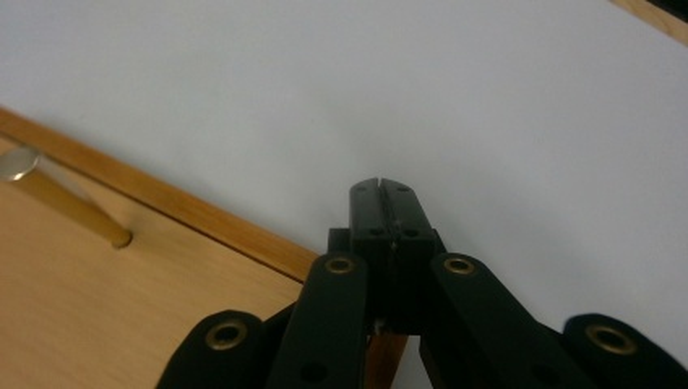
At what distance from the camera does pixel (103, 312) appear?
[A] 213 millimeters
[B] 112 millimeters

[B] 112 millimeters

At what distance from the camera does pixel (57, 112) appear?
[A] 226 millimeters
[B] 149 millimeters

[B] 149 millimeters

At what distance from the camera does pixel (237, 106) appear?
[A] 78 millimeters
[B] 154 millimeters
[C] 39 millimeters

[B] 154 millimeters

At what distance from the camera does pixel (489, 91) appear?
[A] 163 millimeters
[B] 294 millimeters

[A] 163 millimeters

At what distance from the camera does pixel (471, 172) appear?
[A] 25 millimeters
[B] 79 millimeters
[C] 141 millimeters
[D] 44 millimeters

[C] 141 millimeters

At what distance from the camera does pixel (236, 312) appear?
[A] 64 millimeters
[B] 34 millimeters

[A] 64 millimeters

